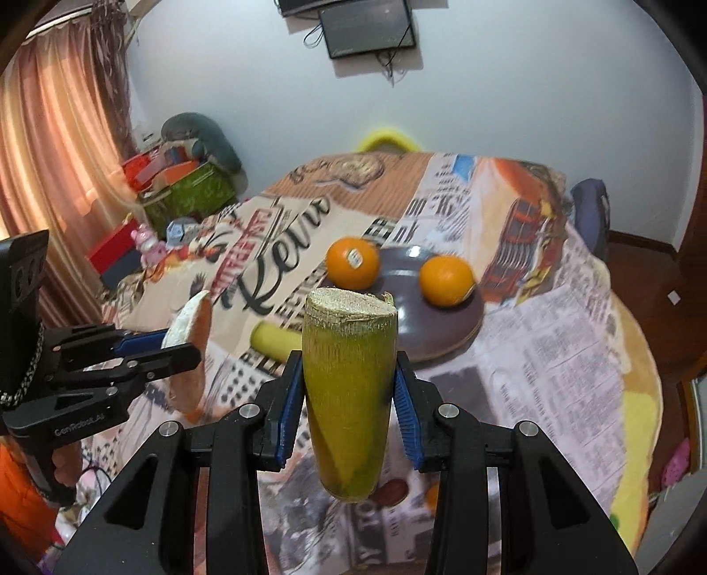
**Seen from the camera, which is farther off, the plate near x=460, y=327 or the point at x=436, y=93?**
the point at x=436, y=93

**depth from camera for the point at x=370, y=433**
about 10.1 centimeters

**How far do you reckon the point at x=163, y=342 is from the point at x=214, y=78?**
about 169.3 centimeters

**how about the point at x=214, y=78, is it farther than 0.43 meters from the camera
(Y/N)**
Y

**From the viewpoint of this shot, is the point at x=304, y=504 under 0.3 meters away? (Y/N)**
Y

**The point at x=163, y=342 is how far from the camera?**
about 15.2 centimeters

